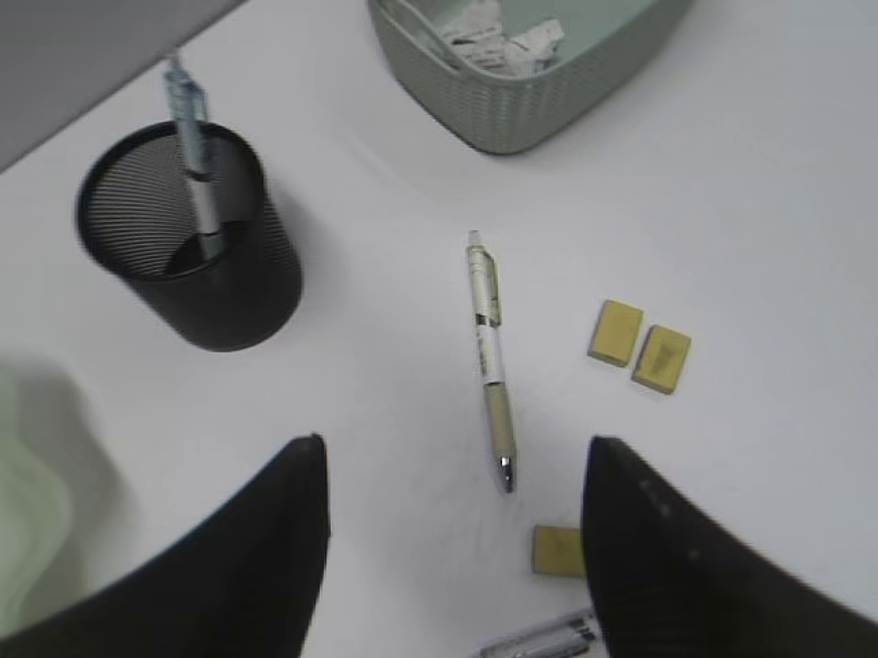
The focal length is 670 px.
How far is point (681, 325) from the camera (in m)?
0.38
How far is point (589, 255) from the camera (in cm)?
39.5
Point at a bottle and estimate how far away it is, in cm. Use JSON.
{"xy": [34, 496], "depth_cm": 31.8}
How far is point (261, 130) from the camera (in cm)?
43.2
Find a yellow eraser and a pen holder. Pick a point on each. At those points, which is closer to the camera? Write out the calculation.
Yellow eraser: at (666, 348), depth: about 36.0 cm
Pen holder: at (224, 302), depth: about 32.4 cm
Comparison: 32.4 < 36.0
Closer to the camera: pen holder
